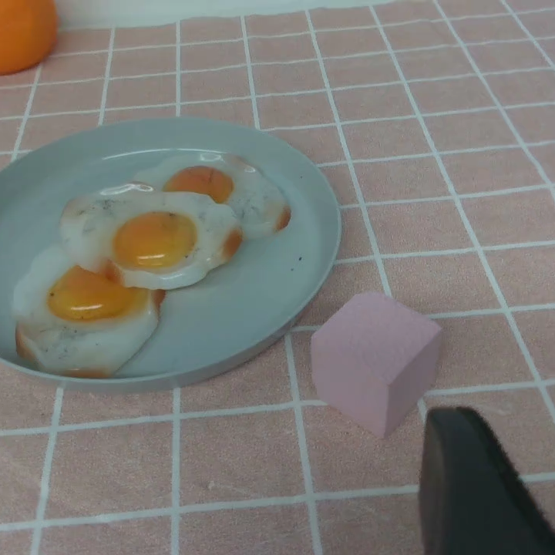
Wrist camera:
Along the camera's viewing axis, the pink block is 24.6 cm out.
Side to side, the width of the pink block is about 4.7 cm.
